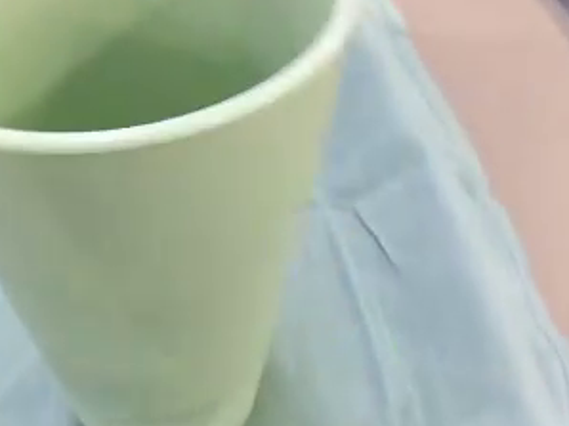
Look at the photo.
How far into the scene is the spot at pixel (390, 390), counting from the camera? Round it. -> Approximately 24 centimeters.
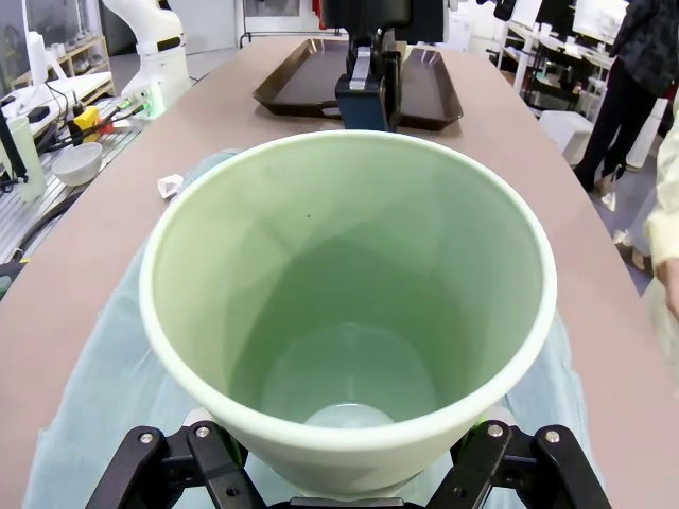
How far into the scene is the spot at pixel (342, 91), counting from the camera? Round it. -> Approximately 21 centimeters.
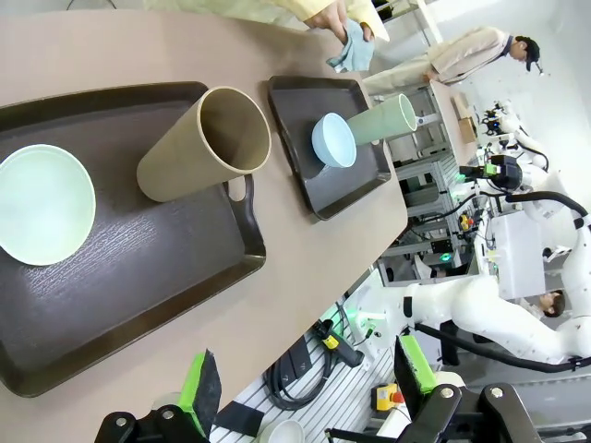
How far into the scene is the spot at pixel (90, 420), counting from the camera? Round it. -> Approximately 29 centimeters.
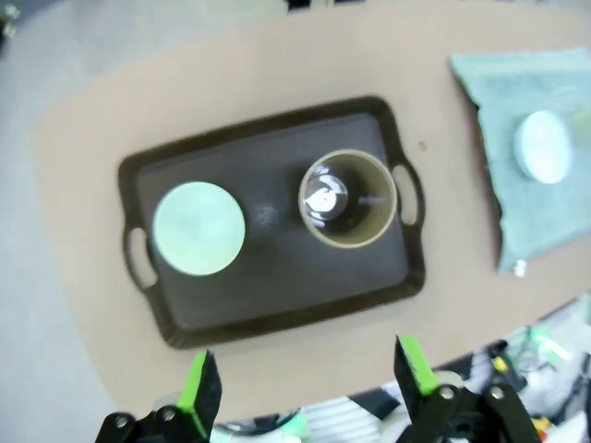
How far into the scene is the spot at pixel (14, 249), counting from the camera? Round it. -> Approximately 110 centimeters.
